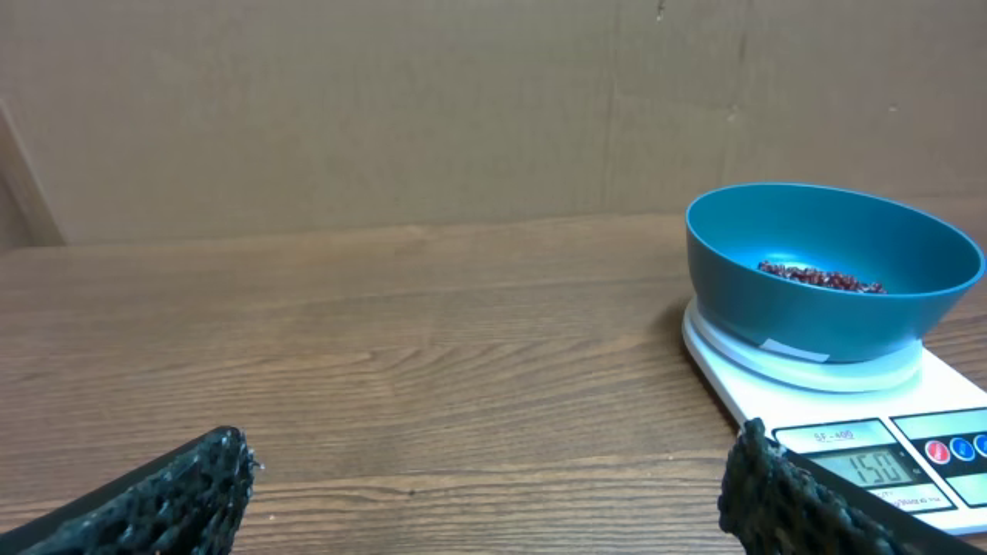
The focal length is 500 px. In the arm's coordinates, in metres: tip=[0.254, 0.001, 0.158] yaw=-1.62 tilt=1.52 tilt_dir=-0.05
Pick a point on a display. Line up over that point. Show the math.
Display: at (875, 466)
Spot straight below the gripper: below the image
Gap right in the image ~ 0.201 m
Gap up in the image ~ 0.117 m
Image right, in the arm's axes = (cos(yaw), sin(yaw)) = (cos(-1.62), sin(-1.62)) = (-0.049, -0.999)
Image up, in the arm's axes = (-sin(yaw), cos(yaw)) = (0.999, -0.049)
Move = gap right * image right + gap up * image up = 0.201 * (-0.049, -0.999) + 0.117 * (0.999, -0.049) = (0.107, -0.207) m
New position = tip + move = (0.254, 0.001) + (0.107, -0.207) = (0.361, -0.206) m
Distance to move = sqrt(0.107**2 + (-0.207)**2) = 0.233 m
Lined up before the move (within 0.02 m)? 0.233 >= 0.02, so no
